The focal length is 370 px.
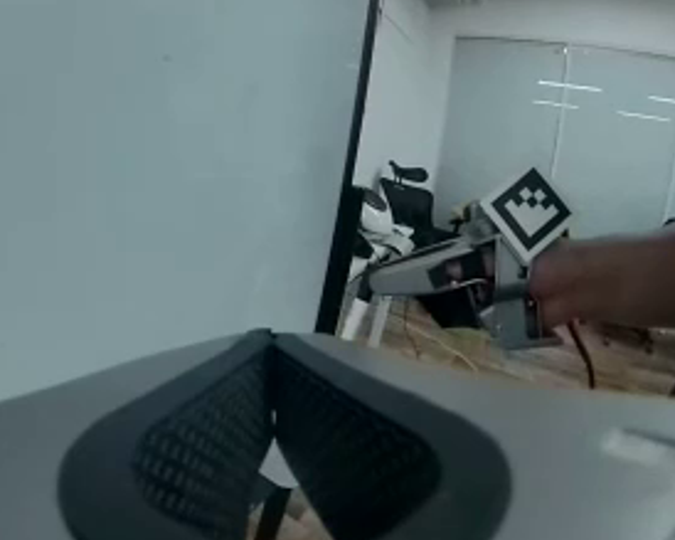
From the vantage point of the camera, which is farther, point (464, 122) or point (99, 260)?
point (464, 122)

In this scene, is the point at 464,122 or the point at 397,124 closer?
the point at 397,124

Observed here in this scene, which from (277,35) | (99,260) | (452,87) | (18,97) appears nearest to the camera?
(18,97)

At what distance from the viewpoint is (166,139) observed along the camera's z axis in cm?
17.9

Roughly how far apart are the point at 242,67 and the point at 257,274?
0.561ft

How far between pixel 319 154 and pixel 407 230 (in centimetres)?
169.2

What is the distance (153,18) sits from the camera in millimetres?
139

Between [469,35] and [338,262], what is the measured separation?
12.203 ft

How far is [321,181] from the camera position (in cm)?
36.4

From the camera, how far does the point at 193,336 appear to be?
0.265 meters

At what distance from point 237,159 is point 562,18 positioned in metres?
3.968

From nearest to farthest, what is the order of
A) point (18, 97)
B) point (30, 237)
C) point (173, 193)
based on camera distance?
point (18, 97)
point (30, 237)
point (173, 193)

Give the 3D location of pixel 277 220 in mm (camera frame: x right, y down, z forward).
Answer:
(-51, -41, 315)

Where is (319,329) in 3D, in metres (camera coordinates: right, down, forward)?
(-0.022, 0.074, 0.478)

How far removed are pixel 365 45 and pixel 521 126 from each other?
3.479 m

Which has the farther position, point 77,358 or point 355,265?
point 355,265

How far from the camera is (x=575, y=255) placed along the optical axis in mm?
324

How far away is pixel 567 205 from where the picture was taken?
0.995 ft

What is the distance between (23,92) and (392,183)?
9.907 ft

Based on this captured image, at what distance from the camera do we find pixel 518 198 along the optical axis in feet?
1.018

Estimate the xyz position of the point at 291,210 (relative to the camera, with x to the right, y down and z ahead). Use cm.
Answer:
(-4.0, -5.2, 33.1)

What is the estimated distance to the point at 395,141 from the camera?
312.3 centimetres

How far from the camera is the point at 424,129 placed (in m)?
3.544
